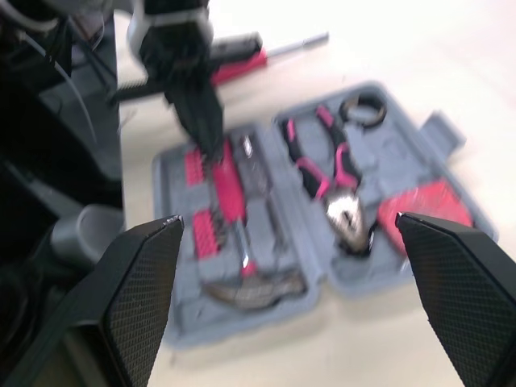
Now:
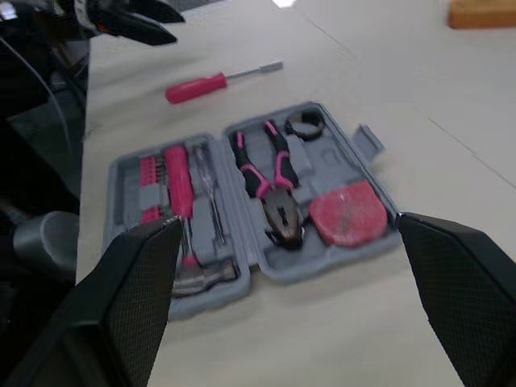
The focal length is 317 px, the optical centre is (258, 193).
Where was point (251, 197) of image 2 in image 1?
[312, 198]
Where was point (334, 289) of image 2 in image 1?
[412, 303]
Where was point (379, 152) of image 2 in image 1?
[459, 144]
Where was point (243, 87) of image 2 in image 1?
[286, 65]
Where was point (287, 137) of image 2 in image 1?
[344, 125]
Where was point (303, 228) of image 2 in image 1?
[371, 234]
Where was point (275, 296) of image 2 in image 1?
[345, 310]
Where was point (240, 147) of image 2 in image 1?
[292, 138]
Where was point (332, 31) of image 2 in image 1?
out of view
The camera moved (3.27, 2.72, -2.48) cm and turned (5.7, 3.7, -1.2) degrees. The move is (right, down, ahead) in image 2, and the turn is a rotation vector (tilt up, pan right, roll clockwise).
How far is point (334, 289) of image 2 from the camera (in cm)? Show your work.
Match in image 1: (412, 303)
Lens distortion: small
With the camera's turn undone = (412, 303) rotated by (-5.7, -3.7, 1.2) degrees = (390, 339)
Disparity in x = 390 - 334 = 56 px
Pixels from centre = 390 - 258 = 132 px
Depth = (focal length * move right - pixels from centre * move ahead) / disparity = (317 * 3.27 - 132 * (-2.48)) / 56 = (1036.59 - (-327.36)) / 56 = 1363.95 / 56 = 24.4 cm
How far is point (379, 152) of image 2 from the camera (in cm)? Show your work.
Match in image 1: (459, 144)
Lens distortion: small
With the camera's turn undone = (459, 144) rotated by (-5.7, -3.7, 1.2) degrees = (430, 181)
Disparity in x = 430 - 379 = 51 px
Pixels from centre = 430 - 258 = 172 px
Depth = (focal length * move right - pixels from centre * move ahead) / disparity = (317 * 3.27 - 172 * (-2.48)) / 51 = (1036.59 - (-426.56)) / 51 = 1463.15 / 51 = 28.7 cm
